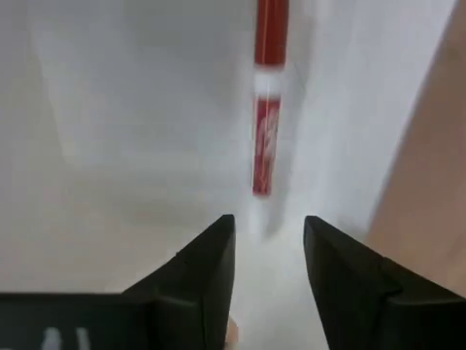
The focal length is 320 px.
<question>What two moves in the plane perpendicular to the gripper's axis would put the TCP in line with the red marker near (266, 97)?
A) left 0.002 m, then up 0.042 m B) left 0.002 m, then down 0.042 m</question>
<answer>A) left 0.002 m, then up 0.042 m</answer>
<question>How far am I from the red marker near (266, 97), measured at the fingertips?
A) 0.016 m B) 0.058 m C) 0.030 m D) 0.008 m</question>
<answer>B) 0.058 m</answer>
